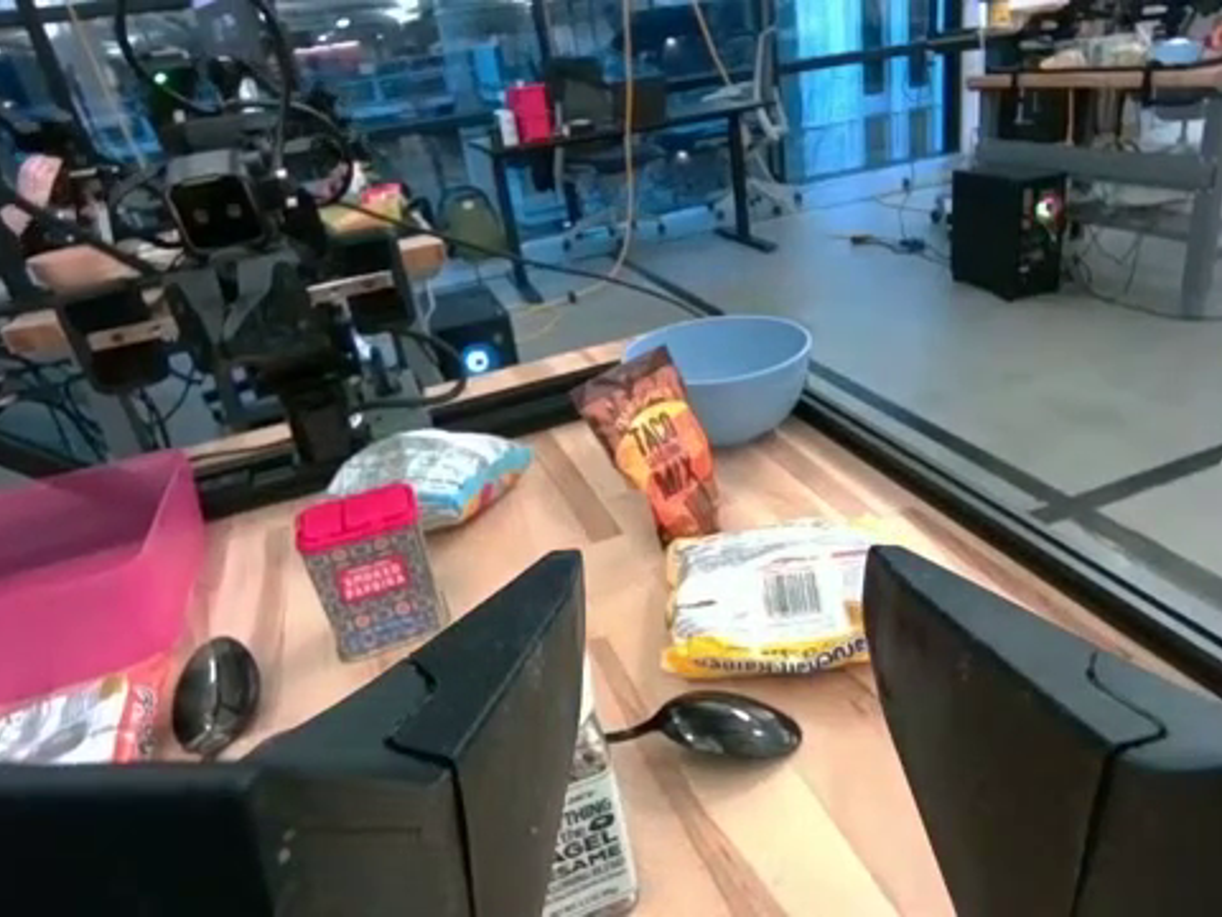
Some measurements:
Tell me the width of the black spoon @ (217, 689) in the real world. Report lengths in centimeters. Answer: ~4.6 cm
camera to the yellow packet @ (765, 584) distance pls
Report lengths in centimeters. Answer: ~43.2 cm
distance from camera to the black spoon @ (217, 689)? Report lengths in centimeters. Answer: ~42.9 cm
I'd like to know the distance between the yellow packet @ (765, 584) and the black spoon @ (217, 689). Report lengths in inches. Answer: ~11.4 in
